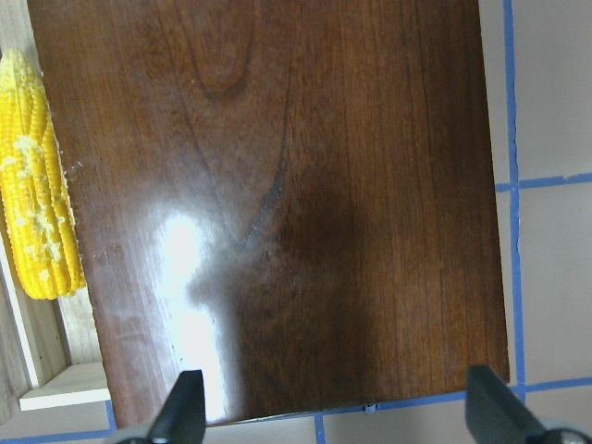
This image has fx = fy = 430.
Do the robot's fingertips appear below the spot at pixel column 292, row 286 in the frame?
Yes.
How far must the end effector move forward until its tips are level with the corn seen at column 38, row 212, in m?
Estimated 0.15 meters.
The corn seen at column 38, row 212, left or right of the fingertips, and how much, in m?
From here, 0.20 meters to the left.
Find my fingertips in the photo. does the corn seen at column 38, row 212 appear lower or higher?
In the photo, the corn seen at column 38, row 212 appears higher than the fingertips.
